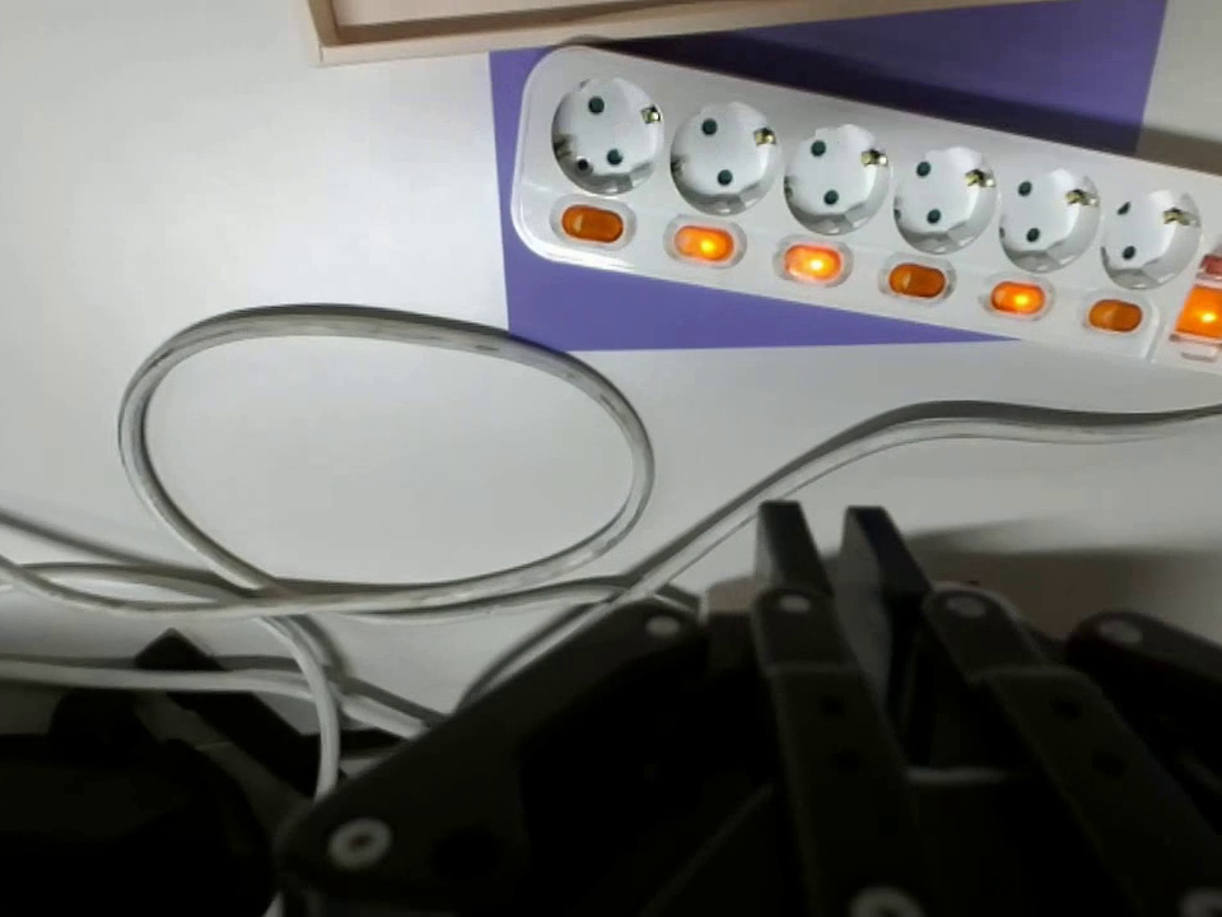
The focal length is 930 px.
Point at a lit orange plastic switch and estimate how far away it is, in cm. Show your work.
Pixel: (814, 263)
Edges: (783, 260), (845, 267)
Size in pixels = sqrt((845 - 783)^2 + (267 - 260)^2) = 62 px
Physical size: about 2.4 cm
Distance = focal length * physical size / size in pixels = 930 * 2.4 / 62 = 36.0 cm
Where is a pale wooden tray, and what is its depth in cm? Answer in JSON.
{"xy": [451, 42], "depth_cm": 32.6}
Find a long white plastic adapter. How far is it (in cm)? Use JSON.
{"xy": [922, 210], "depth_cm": 36.3}
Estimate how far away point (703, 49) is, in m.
0.350
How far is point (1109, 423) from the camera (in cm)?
44.0
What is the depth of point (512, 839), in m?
0.088
